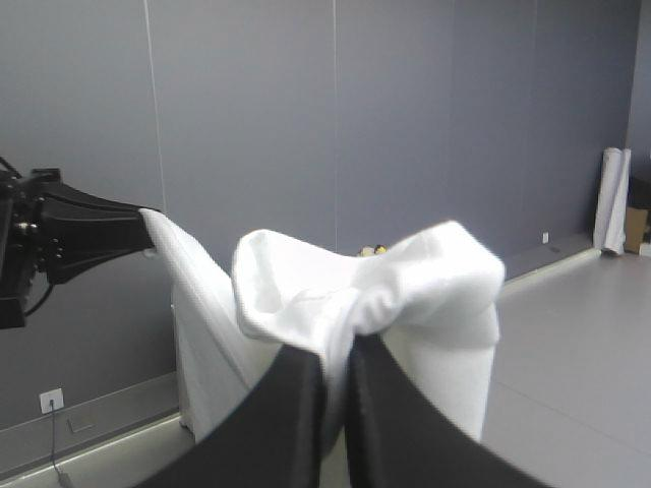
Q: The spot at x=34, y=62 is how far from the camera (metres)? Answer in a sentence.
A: That's 0.742 m.
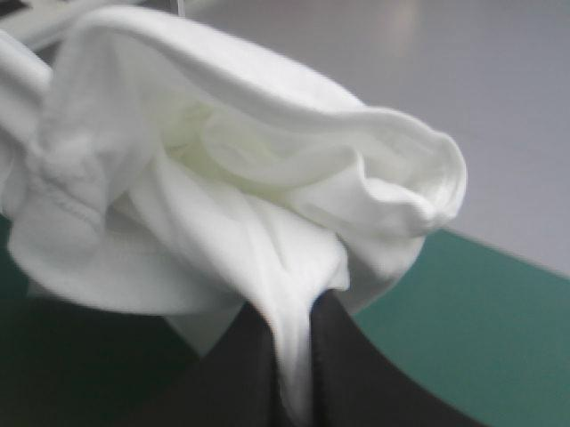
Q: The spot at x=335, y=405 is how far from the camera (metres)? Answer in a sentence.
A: That's 0.065 m.
